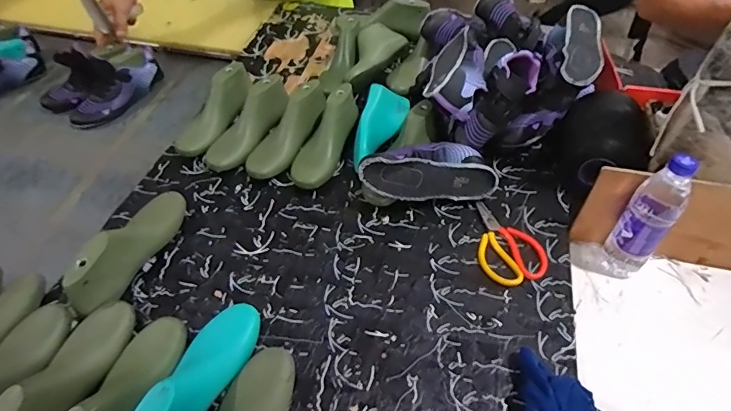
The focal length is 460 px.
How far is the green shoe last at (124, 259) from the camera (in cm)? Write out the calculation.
Edges: (178, 192), (74, 310)
Physical size ≈ 24.9 cm
Size in the image = √((178 − 74)² + (310 − 192)²) = 157 px
Distance = focal length × physical size / size in the image = 460 × 24.9 / 157 = 73.0 cm
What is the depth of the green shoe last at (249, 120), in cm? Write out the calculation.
Edges: (281, 77), (217, 171)
Physical size ≈ 22.8 cm
Size in the image = √((281 − 217)² + (171 − 77)²) = 114 px
Distance = focal length × physical size / size in the image = 460 × 22.8 / 114 = 92.0 cm
